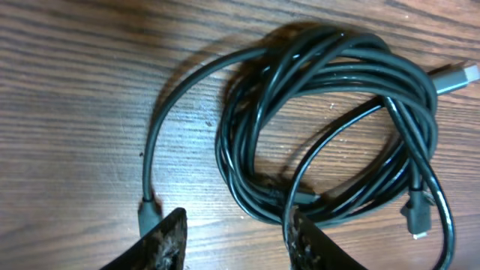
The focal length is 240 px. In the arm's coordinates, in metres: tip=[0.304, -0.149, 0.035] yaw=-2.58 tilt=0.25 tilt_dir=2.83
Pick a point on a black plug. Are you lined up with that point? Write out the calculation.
Black plug: at (415, 210)
Where the gripper would land: (228, 167)
Gap right in the picture ≈ 0.105 m
Gap up in the picture ≈ -0.033 m
Picture right, in the arm's axes = (cos(yaw), sin(yaw)) = (cos(-2.58), sin(-2.58)) = (-0.846, -0.533)
Picture up, in the arm's axes = (-sin(yaw), cos(yaw)) = (0.533, -0.846)
Move = gap right * picture right + gap up * picture up = 0.105 * (-0.846, -0.533) + (-0.033) * (0.533, -0.846) = (-0.106, -0.028) m
New position = tip + move = (0.304, -0.149) + (-0.106, -0.028) = (0.198, -0.177) m
Length of the move = sqrt((-0.106)^2 + (-0.028)^2) = 0.110 m
Lined up (within 0.02 m)? 0.110 >= 0.02, so no
